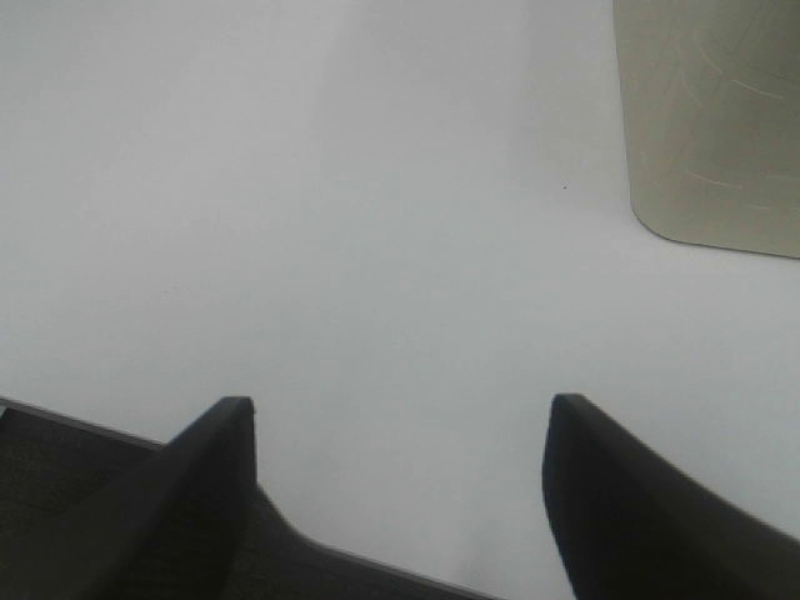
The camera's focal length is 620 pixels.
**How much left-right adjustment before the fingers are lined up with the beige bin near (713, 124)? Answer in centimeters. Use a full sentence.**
I need to move sideways to line up with the beige bin near (713, 124), and the move is 17.7 centimeters to the right.

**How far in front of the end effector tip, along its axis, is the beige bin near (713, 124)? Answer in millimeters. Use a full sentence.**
For the fingertips to be even with the beige bin near (713, 124), the arm must advance 250 millimeters.

